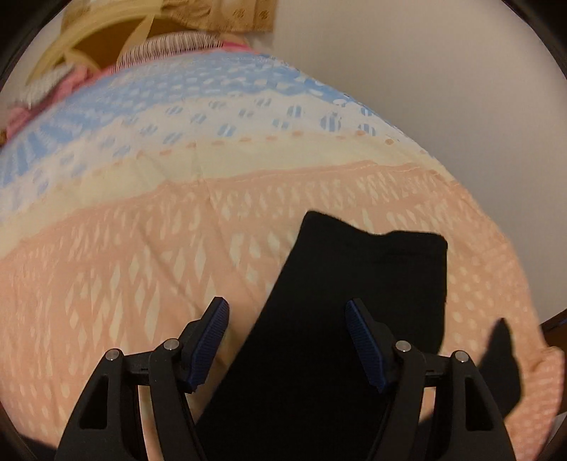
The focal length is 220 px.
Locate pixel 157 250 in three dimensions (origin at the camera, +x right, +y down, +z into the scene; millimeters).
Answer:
(-81, 4, 120)

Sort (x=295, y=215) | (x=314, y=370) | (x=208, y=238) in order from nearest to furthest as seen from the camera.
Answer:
(x=314, y=370), (x=208, y=238), (x=295, y=215)

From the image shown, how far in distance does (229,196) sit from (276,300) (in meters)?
0.089

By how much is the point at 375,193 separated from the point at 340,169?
4.2cm

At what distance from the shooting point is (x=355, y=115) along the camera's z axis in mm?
296

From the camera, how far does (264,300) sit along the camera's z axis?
11.1 cm

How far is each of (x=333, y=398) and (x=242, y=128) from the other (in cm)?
26.4

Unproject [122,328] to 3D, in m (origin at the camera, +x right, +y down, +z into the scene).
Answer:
(-0.088, 0.046, 0.086)

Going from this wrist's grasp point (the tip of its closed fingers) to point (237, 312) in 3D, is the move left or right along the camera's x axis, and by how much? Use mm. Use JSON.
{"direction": "left", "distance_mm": 26}

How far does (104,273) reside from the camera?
4.07 inches

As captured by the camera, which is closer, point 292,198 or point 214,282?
point 214,282

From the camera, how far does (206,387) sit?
3.21 inches

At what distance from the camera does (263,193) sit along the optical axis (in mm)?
165

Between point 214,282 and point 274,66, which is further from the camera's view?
point 274,66

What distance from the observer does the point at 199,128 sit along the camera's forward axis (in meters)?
0.219

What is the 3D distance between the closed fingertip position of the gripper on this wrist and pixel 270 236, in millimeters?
43

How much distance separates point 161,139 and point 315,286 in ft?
0.751

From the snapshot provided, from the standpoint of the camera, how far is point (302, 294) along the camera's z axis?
116 mm

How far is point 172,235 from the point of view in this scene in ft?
0.419

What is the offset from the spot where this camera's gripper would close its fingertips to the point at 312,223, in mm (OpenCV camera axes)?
(17, -50, 20)

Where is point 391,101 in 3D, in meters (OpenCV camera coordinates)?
(0.499, -0.673, 0.785)

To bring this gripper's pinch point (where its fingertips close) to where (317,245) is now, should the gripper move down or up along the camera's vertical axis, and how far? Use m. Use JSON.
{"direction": "up", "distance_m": 0.035}

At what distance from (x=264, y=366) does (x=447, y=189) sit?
288 millimetres

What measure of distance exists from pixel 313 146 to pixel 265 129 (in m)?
0.062

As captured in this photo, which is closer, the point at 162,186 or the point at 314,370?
the point at 314,370

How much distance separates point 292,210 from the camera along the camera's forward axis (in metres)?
0.156

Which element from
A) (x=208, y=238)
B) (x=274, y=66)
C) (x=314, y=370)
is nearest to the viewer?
(x=314, y=370)
